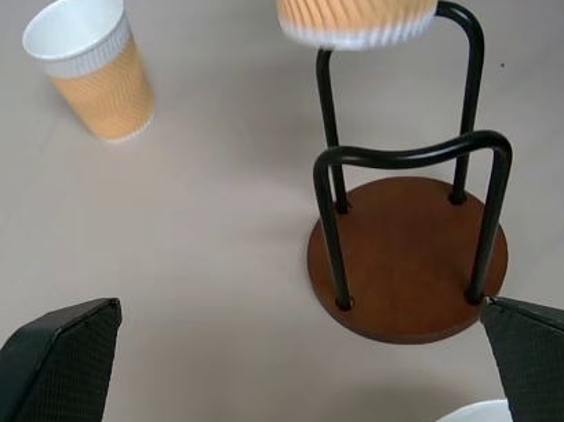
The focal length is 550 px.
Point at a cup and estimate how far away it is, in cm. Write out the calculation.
Position in the image: (106, 76)
Opposite edges: (52, 81), (139, 53)
Size in the image = sqrt((139 - 52)**2 + (81 - 53)**2) = 91 px
True size ~ 6.1 cm
Distance = focal length * true size / size in the image = 550 * 6.1 / 91 = 36.9 cm
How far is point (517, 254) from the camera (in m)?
0.284
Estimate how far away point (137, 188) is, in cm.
37.6
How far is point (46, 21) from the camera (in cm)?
36.2
